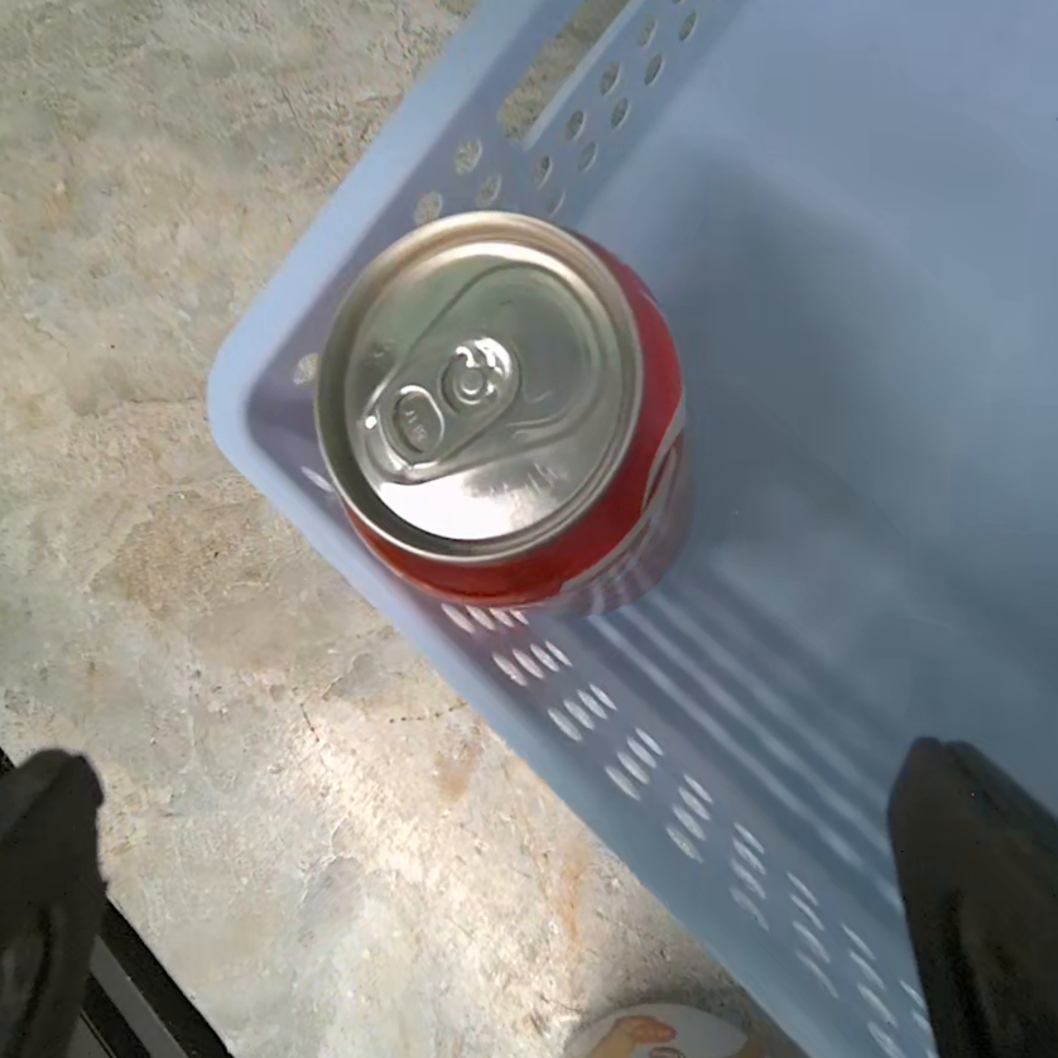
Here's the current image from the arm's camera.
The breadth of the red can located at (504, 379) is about 6.3 cm.
